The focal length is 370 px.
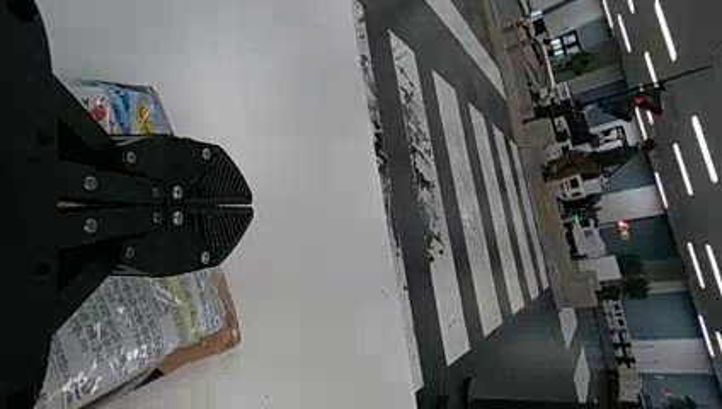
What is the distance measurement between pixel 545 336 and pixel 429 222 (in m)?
3.167

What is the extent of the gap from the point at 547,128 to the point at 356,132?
648.7 centimetres

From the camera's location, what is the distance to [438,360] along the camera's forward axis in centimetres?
210.4

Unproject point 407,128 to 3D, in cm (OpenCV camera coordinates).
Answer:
(27.6, -50.0, 249.3)

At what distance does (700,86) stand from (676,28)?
1.134 m

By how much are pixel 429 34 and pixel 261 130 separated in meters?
3.487

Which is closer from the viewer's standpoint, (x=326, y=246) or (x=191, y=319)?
(x=191, y=319)

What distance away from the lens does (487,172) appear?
4015mm

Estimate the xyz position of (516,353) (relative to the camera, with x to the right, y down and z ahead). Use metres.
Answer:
(1.385, 1.392, 3.396)

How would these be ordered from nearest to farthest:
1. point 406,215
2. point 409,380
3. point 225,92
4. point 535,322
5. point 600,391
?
point 225,92 → point 409,380 → point 406,215 → point 535,322 → point 600,391

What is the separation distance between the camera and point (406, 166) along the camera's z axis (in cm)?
232.5

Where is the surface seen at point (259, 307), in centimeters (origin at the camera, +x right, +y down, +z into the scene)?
(-8.2, 8.0, 28.2)

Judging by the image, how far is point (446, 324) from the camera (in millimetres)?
2313

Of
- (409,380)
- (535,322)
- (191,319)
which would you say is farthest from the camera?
(535,322)

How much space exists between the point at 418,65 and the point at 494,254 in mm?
1874

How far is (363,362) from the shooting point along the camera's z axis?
0.368 metres

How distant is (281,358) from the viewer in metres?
0.288

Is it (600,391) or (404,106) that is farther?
(600,391)

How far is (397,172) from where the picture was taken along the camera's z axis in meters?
2.214

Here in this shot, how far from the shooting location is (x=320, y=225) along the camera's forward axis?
1.197 ft

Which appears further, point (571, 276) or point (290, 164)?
point (571, 276)

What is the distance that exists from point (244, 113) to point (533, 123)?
6539 mm

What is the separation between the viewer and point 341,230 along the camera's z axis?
1.275ft
